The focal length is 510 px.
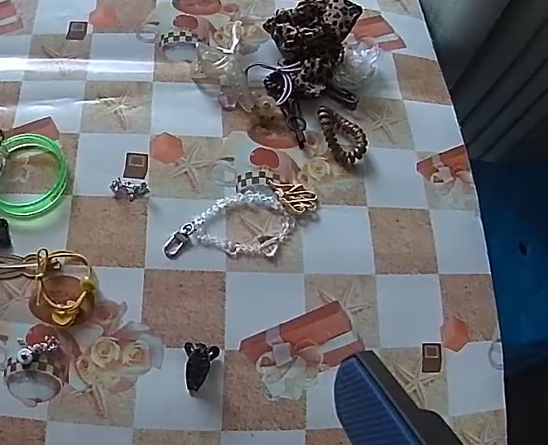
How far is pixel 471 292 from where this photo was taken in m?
0.453

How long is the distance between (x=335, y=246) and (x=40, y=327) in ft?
0.833

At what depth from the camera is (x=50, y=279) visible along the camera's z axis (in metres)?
0.376

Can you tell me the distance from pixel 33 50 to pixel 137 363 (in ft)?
1.095

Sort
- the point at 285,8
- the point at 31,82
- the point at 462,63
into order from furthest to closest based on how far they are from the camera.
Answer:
the point at 462,63 → the point at 285,8 → the point at 31,82

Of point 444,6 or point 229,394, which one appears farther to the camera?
point 444,6

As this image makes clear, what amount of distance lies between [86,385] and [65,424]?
0.113 feet

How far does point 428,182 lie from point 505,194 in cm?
27.8

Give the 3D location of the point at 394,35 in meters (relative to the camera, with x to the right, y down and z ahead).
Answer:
(0.151, -0.210, 0.558)

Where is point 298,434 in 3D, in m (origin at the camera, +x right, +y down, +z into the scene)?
(0.027, 0.161, 0.371)

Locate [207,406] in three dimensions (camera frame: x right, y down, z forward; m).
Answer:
(-0.045, 0.138, 0.365)

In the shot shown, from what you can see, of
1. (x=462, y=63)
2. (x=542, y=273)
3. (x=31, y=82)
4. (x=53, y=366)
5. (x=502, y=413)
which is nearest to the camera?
(x=53, y=366)

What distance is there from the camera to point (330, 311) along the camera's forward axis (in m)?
0.417

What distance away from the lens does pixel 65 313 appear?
36.3 centimetres

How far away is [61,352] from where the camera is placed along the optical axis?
0.355 m

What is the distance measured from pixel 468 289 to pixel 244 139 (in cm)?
25.2

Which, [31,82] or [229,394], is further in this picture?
[31,82]

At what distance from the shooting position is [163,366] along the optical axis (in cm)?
37.0

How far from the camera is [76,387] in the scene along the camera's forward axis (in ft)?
1.140

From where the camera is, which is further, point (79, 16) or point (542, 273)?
point (542, 273)

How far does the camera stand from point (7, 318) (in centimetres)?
35.5

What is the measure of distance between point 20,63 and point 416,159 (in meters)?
0.412

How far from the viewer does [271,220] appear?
17.23 inches
